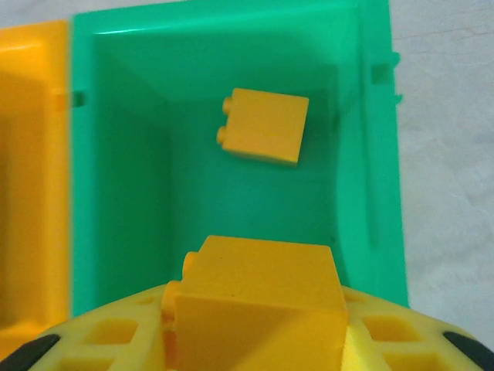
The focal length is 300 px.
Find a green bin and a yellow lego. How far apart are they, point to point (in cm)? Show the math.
Green bin: at (157, 69), depth ~ 14.5 cm
Yellow lego: at (263, 129), depth ~ 15.1 cm
Difference across the image ~ 5.9 cm
Depth difference = 15.1 - 14.5 = 0.6 cm
Straight-line distance = sqrt(difference across the image**2 + depth difference**2) = sqrt(5.9**2 + 0.6**2) = 5.9 cm
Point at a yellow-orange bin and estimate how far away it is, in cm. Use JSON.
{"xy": [33, 49], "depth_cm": 12.7}
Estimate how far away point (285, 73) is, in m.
0.15
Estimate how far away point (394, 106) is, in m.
0.10
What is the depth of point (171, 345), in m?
0.07
